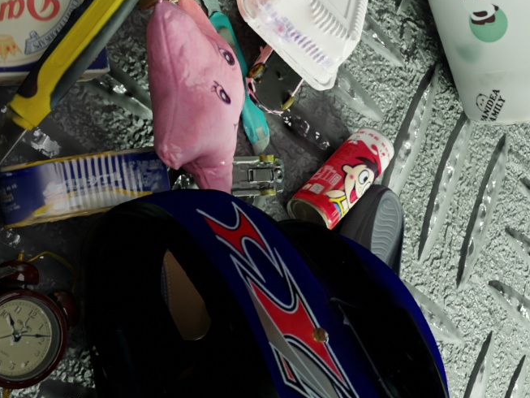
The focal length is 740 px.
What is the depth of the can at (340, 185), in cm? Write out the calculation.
Opposite edges: (385, 135), (304, 220)
Physical size: about 12.6 cm
Size in the image = sqrt((385 - 304)^2 + (220 - 135)^2) = 117 px
Depth = focal length * physical size / size in the image = 740 * 12.6 / 117 = 79.7 cm
